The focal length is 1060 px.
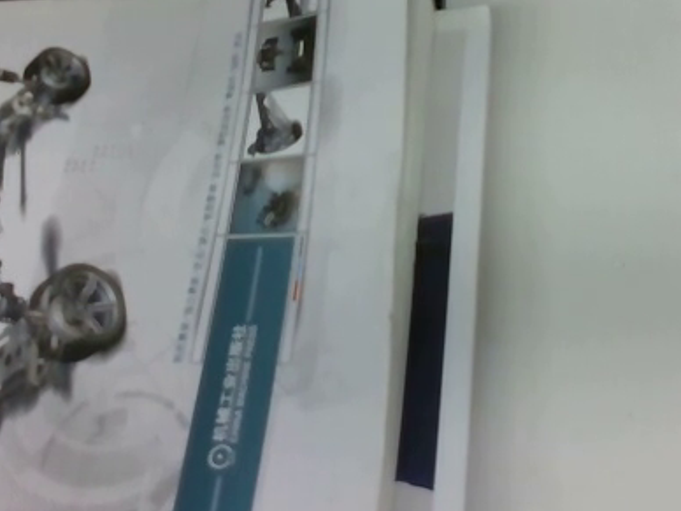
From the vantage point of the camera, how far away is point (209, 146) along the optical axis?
336 mm

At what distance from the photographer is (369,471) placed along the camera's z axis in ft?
0.897

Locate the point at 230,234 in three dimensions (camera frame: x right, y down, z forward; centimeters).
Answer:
(-3.3, -0.6, 31.8)

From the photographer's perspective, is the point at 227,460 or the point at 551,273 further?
the point at 551,273

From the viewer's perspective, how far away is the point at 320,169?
31.9cm

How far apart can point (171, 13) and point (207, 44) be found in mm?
23

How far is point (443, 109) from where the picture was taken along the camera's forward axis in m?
0.344

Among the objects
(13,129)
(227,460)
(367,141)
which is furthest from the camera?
(13,129)

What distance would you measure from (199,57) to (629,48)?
0.484 feet

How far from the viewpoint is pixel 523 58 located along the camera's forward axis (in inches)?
14.66

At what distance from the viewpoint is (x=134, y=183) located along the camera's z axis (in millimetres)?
336

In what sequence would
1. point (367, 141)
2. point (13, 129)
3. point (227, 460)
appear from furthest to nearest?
point (13, 129) > point (367, 141) > point (227, 460)

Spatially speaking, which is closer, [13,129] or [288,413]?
[288,413]

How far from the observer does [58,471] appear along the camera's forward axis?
0.293 metres

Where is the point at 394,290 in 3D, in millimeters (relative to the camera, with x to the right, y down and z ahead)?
(15, 10, 296)

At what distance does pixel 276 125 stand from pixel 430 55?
0.194ft

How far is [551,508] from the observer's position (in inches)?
11.62

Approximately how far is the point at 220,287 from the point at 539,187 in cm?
11.1

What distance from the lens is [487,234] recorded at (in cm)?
34.1

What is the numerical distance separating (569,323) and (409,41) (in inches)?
3.94

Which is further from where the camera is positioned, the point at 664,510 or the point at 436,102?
the point at 436,102

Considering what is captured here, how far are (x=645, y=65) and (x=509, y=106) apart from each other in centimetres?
4.8

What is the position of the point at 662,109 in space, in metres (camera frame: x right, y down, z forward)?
(0.107, -0.049, 0.349)
